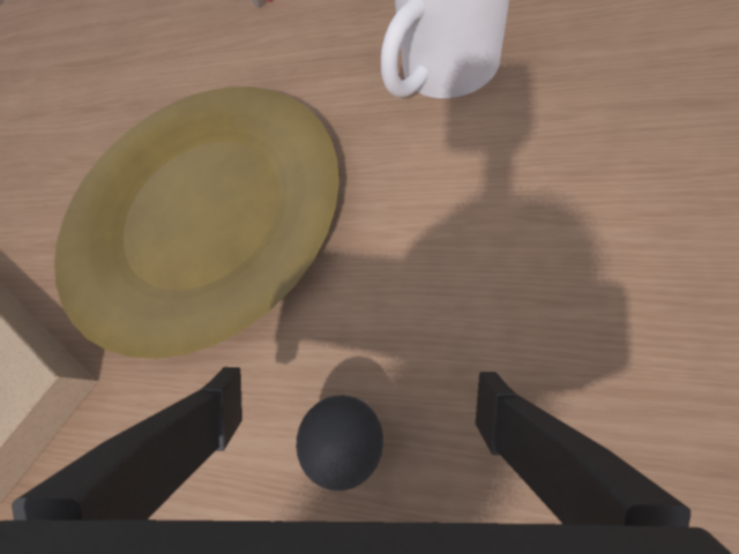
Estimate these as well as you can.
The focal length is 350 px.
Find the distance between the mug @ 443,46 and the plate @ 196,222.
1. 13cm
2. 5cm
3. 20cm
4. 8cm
3. 20cm
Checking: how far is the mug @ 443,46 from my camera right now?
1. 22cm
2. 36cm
1. 22cm
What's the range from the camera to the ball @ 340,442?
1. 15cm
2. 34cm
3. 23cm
1. 15cm
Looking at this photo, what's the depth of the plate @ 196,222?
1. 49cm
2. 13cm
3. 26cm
3. 26cm
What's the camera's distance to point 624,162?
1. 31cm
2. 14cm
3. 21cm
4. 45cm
3. 21cm
